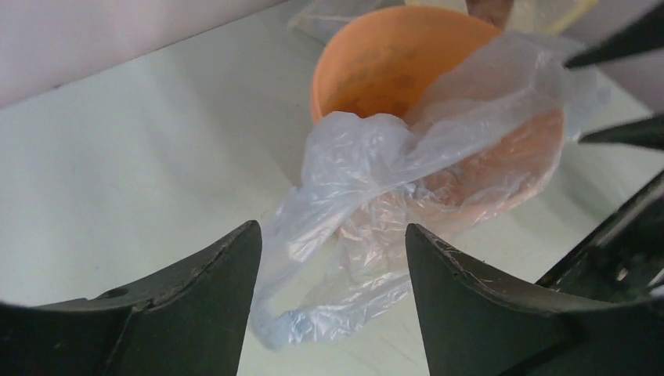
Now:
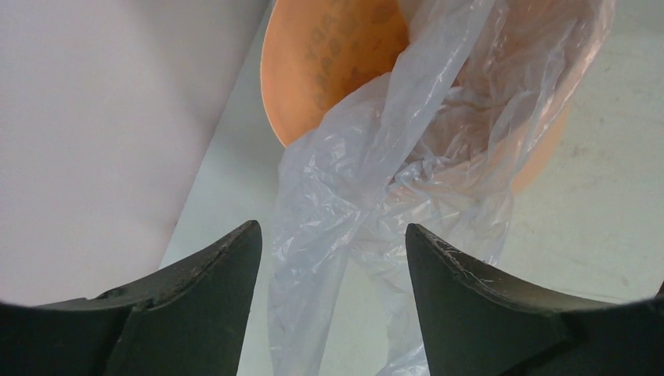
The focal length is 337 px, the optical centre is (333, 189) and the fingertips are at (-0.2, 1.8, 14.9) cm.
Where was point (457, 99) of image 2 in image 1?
[452, 167]
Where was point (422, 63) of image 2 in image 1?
[460, 133]
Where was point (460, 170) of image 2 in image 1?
[438, 207]
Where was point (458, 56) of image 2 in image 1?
[480, 146]
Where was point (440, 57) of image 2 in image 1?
[476, 138]
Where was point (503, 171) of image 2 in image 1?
[463, 223]
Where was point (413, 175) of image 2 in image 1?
[410, 191]
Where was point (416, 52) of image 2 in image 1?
[458, 124]
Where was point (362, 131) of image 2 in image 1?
[398, 142]
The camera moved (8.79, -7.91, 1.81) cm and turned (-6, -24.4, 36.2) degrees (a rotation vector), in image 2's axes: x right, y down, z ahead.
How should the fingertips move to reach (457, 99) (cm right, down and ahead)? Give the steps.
Match in image 1: (452, 167)
Lens distortion: small
Without the rotation = (452, 167) rotated by (6, 24.4, -36.2) degrees = (585, -18)
Disparity in x = 585 - 457 = 128 px
Pixels from centre = 585 - 333 = 252 px
Depth = (focal length * move right - pixels from centre * move ahead) / disparity = (337 * 8.79 - 252 * 1.81) / 128 = (2962.23 - 456.12) / 128 = 2506.11 / 128 = 19.6 cm
Right of the camera = (x - centre x) * depth / focal length = (457 - 333) * 19.6 / 337 = 7.2 cm
Down from the camera = (y - centre y) * depth / focal length = (99 - 189) * 19.6 / 337 = -5.2 cm
Offset = (right, down, depth) - fingertips = (7.2, -5.2, 19.6) - (-0.2, 1.8, 14.9) = (7.4, -7.0, 4.7) cm
If I closed now, would that point be between the fingertips? no
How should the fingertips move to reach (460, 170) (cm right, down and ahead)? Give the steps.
Match in image 1: (438, 207)
Lens distortion: small
Without the rotation = (438, 207) rotated by (6, 24.4, -36.2) degrees = (598, 37)
Disparity in x = 598 - 460 = 138 px
Pixels from centre = 598 - 333 = 265 px
Depth = (focal length * move right - pixels from centre * move ahead) / disparity = (337 * 8.79 - 265 * 1.81) / 138 = (2962.23 - 479.65) / 138 = 2482.58 / 138 = 18.0 cm
Right of the camera = (x - centre x) * depth / focal length = (460 - 333) * 18.0 / 337 = 6.8 cm
Down from the camera = (y - centre y) * depth / focal length = (170 - 189) * 18.0 / 337 = -1.0 cm
Offset = (right, down, depth) - fingertips = (6.8, -1.0, 18.0) - (-0.2, 1.8, 14.9) = (7.0, -2.8, 3.1) cm
If I closed now, would that point be between the fingertips? no
